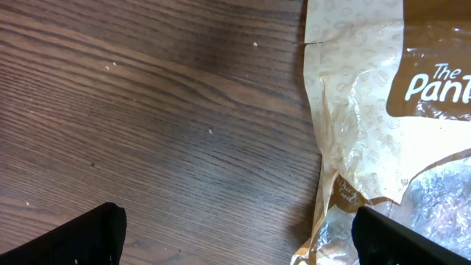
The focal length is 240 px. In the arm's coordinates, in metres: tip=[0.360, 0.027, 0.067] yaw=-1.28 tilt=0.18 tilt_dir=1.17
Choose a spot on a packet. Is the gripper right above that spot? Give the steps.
Packet: at (388, 50)
Where the gripper would land: (249, 145)
Error right in the image ≈ 0.065 m
Error up in the image ≈ 0.064 m
Image right, in the arm's axes = (cos(yaw), sin(yaw)) = (cos(-1.28), sin(-1.28)) = (0.287, -0.958)
Image up, in the arm's axes = (-sin(yaw), cos(yaw)) = (0.958, 0.287)
Move = error right × image right + error up × image up = 0.065 × (0.287, -0.958) + 0.064 × (0.958, 0.287) = (0.080, -0.044) m
Target = tip + move = (0.360, 0.027) + (0.080, -0.044) = (0.440, -0.017) m
Distance to move = √(0.080² + (-0.044)²) = 0.091 m
Lined up (within 0.02 m)? 0.091 ≥ 0.02, so no
